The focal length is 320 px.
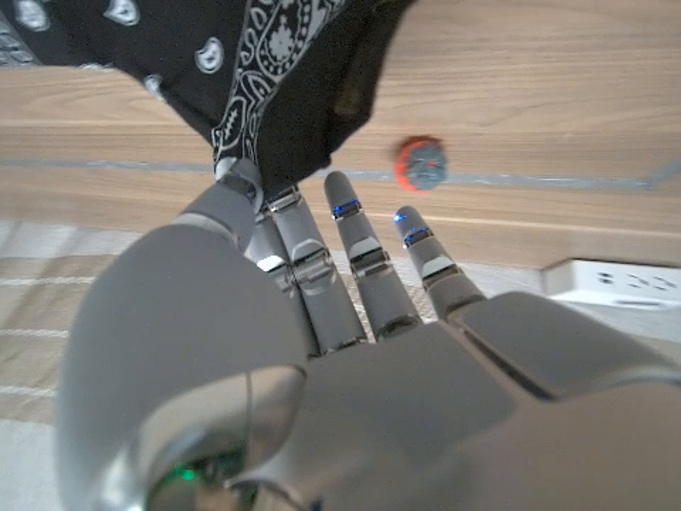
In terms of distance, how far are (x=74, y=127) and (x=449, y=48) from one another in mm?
289

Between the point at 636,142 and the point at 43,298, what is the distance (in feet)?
3.050

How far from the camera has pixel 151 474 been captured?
0.040m

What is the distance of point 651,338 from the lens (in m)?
0.503

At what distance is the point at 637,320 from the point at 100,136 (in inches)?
26.93

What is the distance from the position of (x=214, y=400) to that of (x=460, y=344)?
0.051m

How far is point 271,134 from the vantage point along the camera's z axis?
0.369 feet

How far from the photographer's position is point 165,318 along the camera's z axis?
49mm

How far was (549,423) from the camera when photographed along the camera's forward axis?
5.7 cm

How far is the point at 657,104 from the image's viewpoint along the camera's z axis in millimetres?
201

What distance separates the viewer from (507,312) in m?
0.077

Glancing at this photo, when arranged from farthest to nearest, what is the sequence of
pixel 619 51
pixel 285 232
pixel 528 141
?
pixel 528 141 > pixel 619 51 > pixel 285 232

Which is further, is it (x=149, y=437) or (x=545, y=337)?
(x=545, y=337)

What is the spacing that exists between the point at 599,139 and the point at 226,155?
0.229 metres

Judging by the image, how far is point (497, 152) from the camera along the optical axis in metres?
0.240

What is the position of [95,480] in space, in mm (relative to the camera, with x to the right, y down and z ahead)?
(-33, 28, 36)

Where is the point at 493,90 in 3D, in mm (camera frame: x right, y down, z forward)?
(81, -84, 194)

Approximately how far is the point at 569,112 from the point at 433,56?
3.53 inches

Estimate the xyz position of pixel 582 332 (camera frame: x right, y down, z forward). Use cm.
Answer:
(4.6, 1.4, 7.0)

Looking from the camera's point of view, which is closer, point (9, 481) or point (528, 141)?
point (528, 141)

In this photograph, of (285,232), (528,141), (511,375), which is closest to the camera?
(511,375)

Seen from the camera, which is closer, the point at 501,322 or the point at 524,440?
the point at 524,440

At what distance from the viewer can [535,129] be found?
0.722ft
